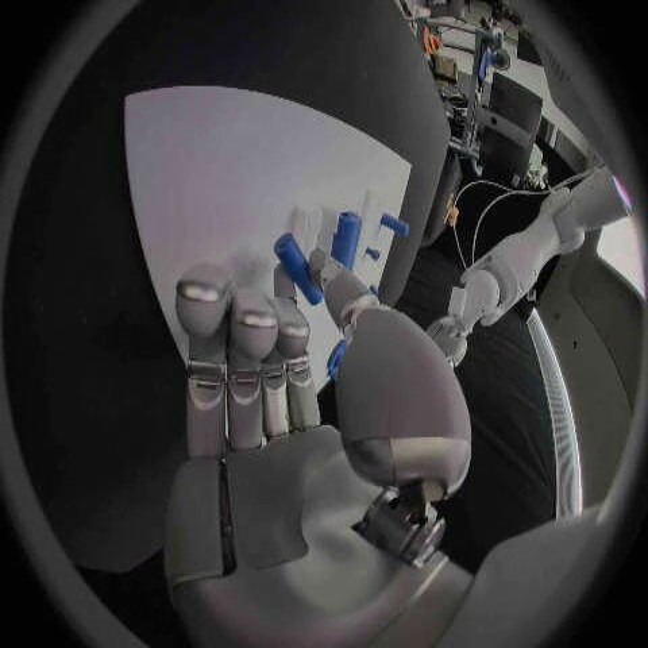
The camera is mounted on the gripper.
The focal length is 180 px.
### Quick one: depth of the surface at (365, 143)? Answer in a sentence.
The depth of the surface at (365, 143) is 0.158 m.

### So which is further, the surface at (357, 131) or the surface at (424, 311)? Answer in a sentence.
Between the surface at (357, 131) and the surface at (424, 311), the one lying at greater depth is the surface at (424, 311).

### From where the camera is, is the surface at (373, 200) the more distant one compared to the surface at (321, 377)? True or false?
false

### I'd like the distance from the camera to the surface at (401, 164). Answer in a sentence.
The scene depth at the surface at (401, 164) is 0.238 m.

### Depth estimate for the surface at (172, 227), please. Answer in a sentence.
Relative to the camera, the surface at (172, 227) sits at a depth of 0.076 m.

